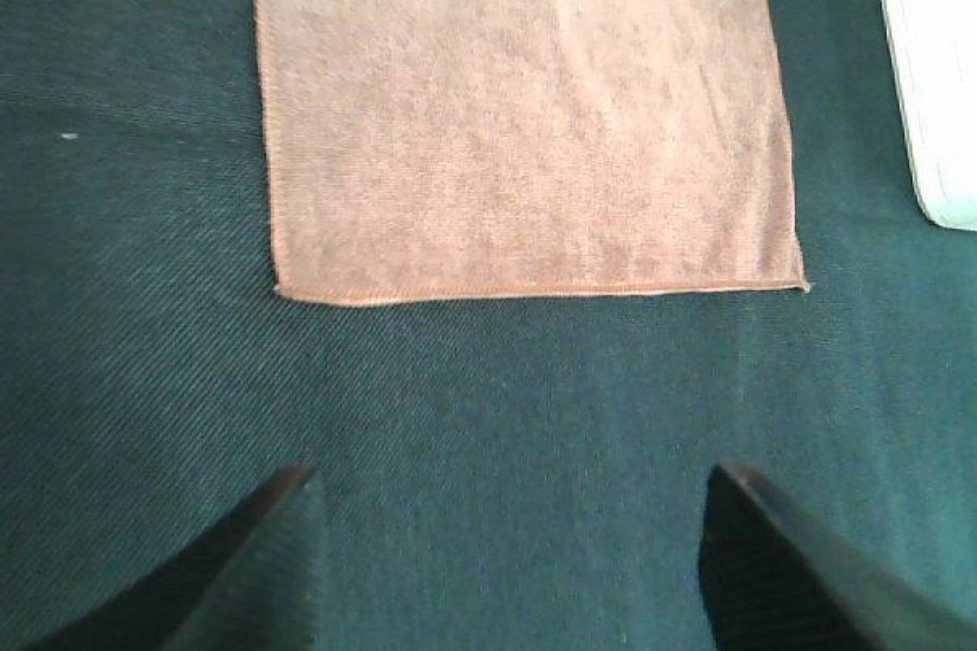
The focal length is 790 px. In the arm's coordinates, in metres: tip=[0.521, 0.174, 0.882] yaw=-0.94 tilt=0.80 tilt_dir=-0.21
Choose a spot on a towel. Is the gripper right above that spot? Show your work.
Towel: at (524, 124)
Where the gripper would land: (189, 471)
Error right in the picture: about 0.138 m
Error up in the picture: about 0.146 m
Picture right, in the arm's axes = (cos(yaw), sin(yaw)) = (cos(-0.94), sin(-0.94)) = (0.590, -0.808)
Picture up, in the arm's axes = (-sin(yaw), cos(yaw)) = (0.808, 0.590)
Move = error right * picture right + error up * picture up = 0.138 * (0.590, -0.808) + 0.146 * (0.808, 0.590) = (0.199, -0.025) m
Goal = tip + move = (0.521, 0.174) + (0.199, -0.025) = (0.720, 0.149) m
Length of the move = sqrt(0.199^2 + (-0.025)^2) = 0.201 m
Lined up (within 0.02 m)? 0.201 >= 0.02, so no
